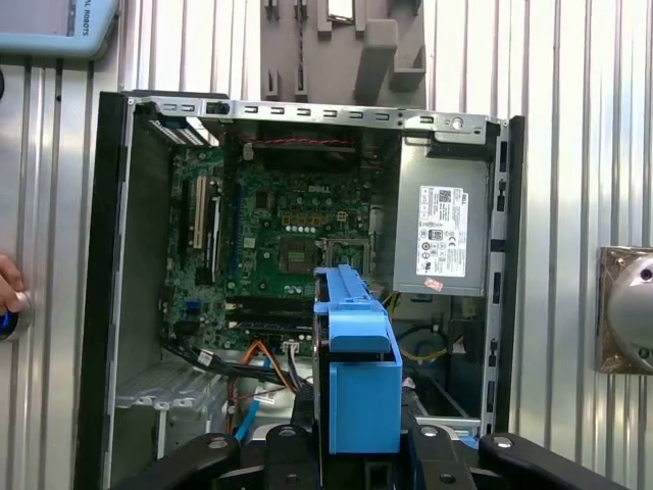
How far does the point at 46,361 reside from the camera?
0.507m

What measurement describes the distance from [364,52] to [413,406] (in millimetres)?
343

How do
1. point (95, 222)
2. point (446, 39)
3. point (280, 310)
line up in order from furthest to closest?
point (446, 39) > point (280, 310) > point (95, 222)

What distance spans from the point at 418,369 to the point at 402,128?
28.9cm

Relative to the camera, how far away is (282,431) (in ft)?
0.373

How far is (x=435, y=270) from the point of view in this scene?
35.1 cm

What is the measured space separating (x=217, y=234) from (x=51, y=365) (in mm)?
298

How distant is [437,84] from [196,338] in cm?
43.9

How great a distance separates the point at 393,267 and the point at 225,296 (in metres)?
0.225

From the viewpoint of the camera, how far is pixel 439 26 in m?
0.519

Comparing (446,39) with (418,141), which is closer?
(418,141)

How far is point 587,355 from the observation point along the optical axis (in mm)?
510

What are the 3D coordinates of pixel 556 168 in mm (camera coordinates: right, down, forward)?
(298, -104, 515)

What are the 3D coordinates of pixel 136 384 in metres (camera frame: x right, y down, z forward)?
(-0.183, 0.131, 0.392)

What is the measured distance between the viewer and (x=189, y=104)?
33.8cm

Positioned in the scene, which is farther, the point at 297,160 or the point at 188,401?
the point at 297,160

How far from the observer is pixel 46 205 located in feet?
1.678

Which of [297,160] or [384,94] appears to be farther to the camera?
[384,94]

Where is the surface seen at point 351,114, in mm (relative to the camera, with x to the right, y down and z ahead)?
(23, -113, 339)

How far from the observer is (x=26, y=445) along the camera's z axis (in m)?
0.505

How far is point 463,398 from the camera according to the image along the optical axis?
1.293ft

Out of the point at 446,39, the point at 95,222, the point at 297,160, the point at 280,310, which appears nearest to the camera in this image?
the point at 95,222

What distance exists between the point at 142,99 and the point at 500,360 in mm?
377
